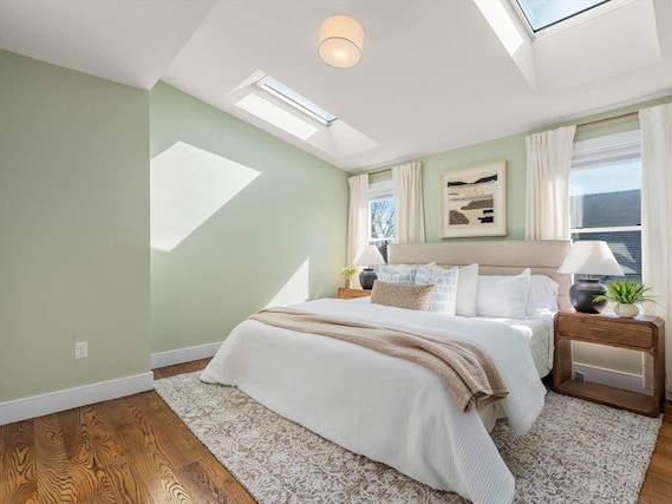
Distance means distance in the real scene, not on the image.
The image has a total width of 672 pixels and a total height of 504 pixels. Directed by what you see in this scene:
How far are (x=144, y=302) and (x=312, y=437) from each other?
1.82 meters

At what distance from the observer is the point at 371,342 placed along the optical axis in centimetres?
195

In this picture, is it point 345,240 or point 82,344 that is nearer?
point 82,344

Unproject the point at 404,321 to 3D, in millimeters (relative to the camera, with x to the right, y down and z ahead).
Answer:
(492, 497, 2389)

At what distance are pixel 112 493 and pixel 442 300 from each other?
2.54m

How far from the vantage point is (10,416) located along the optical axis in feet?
7.50

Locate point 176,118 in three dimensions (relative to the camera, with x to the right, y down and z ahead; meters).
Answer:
(-1.68, -1.41, 3.60)

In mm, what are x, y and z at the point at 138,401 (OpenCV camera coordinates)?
(-1514, 1154, 2630)

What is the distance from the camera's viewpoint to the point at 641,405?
2.37 m

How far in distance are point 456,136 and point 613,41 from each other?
1.52 m

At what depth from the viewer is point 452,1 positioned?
217 centimetres

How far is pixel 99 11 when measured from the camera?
2.11 meters

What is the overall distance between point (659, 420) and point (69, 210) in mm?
4366

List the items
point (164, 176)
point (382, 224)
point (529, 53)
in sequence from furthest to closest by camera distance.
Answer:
1. point (382, 224)
2. point (164, 176)
3. point (529, 53)

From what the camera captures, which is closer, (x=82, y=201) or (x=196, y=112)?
(x=82, y=201)

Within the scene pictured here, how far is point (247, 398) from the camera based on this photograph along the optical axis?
2595mm

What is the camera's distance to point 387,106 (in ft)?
11.0

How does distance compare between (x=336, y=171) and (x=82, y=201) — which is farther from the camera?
(x=336, y=171)

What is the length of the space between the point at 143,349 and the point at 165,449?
112 cm

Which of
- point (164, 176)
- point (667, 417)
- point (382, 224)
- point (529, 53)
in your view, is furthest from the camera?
point (382, 224)

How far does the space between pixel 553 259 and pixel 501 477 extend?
7.57 feet

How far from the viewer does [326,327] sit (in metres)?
2.33

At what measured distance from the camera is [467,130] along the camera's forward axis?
3582 mm
